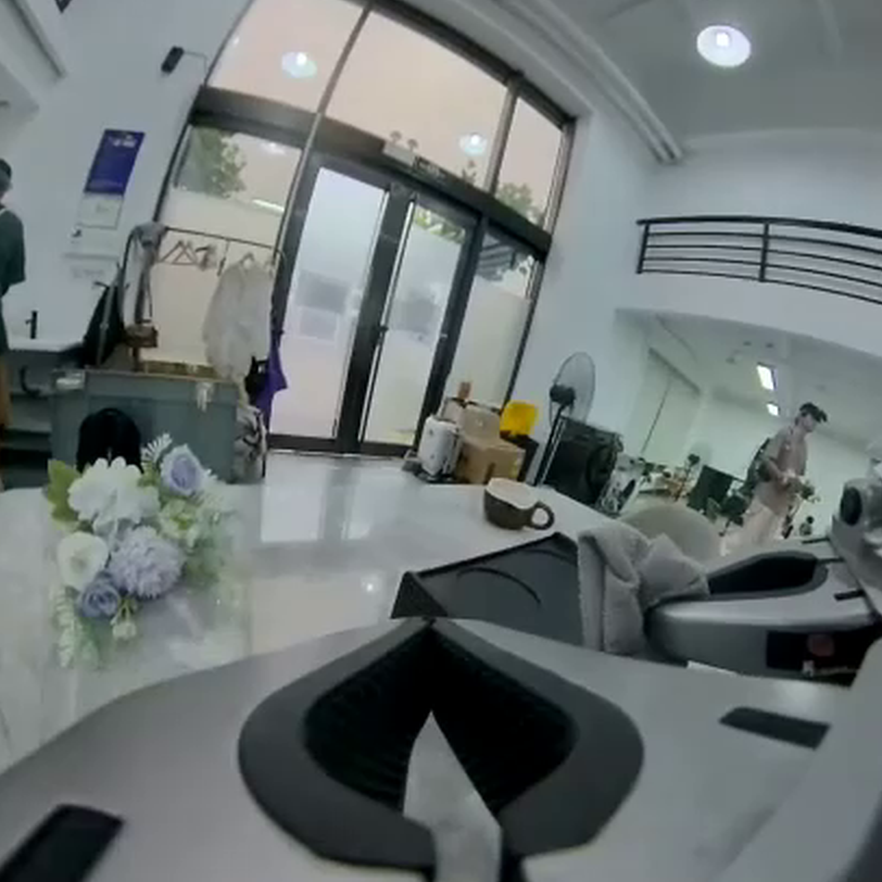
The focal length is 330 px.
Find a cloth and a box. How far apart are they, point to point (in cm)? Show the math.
Cloth: at (631, 574), depth ≈ 14.2 cm
Box: at (485, 459), depth ≈ 264.6 cm
Gap in the image plane ≈ 38.2 cm
Depth gap = 264.6 - 14.2 = 250.4 cm
Distance = √(gap in the image plane² + depth gap²) = √(38.2² + 250.4²) = 253.3 cm
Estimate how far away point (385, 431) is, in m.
3.07
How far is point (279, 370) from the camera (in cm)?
215.5
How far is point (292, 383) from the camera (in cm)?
252.9
